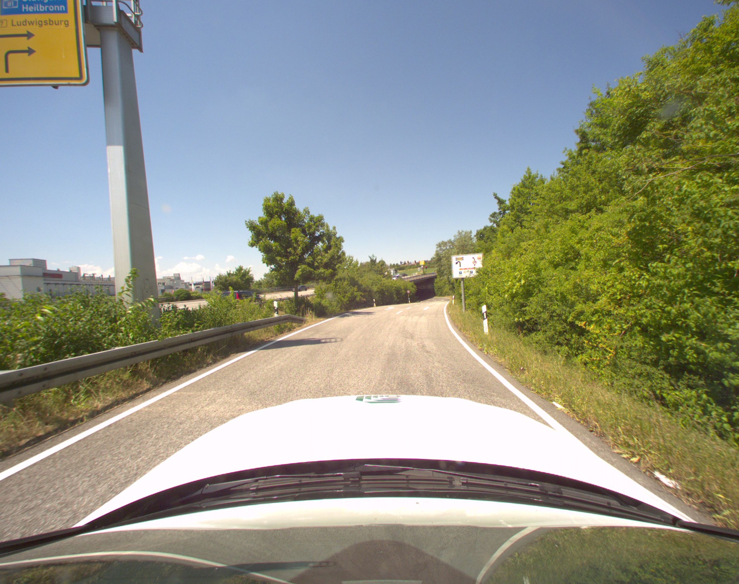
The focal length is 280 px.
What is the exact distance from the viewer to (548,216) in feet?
38.8

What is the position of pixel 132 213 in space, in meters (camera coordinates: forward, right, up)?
(5.72, -5.01, 1.57)

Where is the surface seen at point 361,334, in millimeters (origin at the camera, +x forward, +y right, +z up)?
(9484, -451, -1508)

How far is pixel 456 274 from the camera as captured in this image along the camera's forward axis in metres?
18.6

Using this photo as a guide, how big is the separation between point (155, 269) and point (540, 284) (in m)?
9.55

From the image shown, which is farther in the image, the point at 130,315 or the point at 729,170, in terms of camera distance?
the point at 130,315

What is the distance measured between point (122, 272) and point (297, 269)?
11.0 metres

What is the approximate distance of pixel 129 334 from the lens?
5.18 m

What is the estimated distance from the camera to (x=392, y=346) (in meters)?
7.43

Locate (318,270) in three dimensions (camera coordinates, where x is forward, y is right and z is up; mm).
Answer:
(15557, -3138, 1112)

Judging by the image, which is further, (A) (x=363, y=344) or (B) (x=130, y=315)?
(A) (x=363, y=344)

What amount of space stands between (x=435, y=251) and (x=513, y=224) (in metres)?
31.9

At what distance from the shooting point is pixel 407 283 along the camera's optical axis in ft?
197

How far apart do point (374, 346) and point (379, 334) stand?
2135 mm

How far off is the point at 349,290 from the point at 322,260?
8.64 metres

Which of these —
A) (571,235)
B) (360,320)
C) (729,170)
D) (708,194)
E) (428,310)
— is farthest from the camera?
(428,310)

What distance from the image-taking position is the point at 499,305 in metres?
11.3

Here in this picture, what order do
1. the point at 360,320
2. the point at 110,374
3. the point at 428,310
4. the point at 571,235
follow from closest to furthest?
the point at 110,374 → the point at 571,235 → the point at 360,320 → the point at 428,310

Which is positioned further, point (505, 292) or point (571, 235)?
point (505, 292)

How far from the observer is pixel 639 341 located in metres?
3.91

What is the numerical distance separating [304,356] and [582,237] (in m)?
7.54

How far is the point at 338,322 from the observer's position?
42.8 ft

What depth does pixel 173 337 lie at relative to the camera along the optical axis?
523 cm
